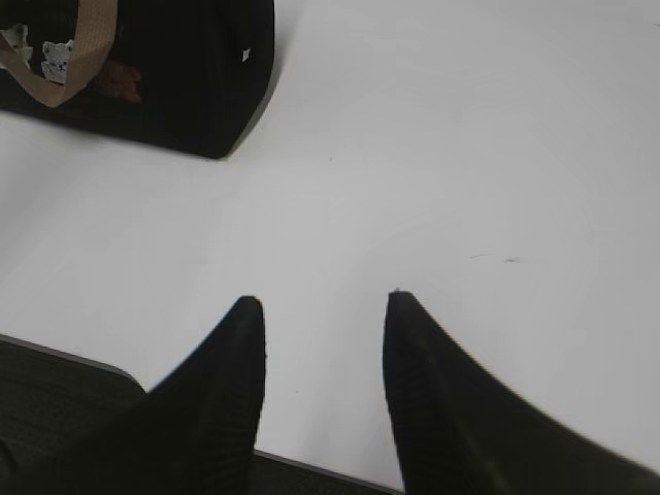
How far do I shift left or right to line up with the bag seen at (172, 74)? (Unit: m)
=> Left 0.110 metres.
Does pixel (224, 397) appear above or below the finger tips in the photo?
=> Below.
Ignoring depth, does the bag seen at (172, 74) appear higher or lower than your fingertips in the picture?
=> Higher.
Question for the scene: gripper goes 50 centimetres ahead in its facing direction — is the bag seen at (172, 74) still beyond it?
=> No.
